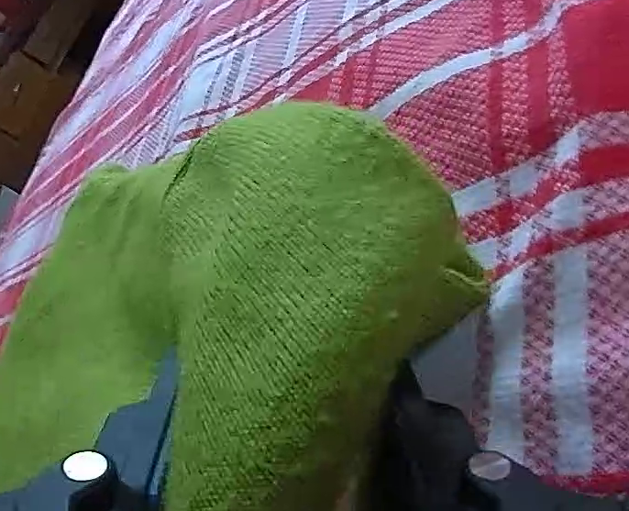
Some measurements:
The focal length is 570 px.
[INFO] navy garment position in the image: not in frame
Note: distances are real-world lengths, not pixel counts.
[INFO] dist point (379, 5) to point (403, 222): 5.0 inches
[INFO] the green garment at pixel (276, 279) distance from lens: 3.4 inches
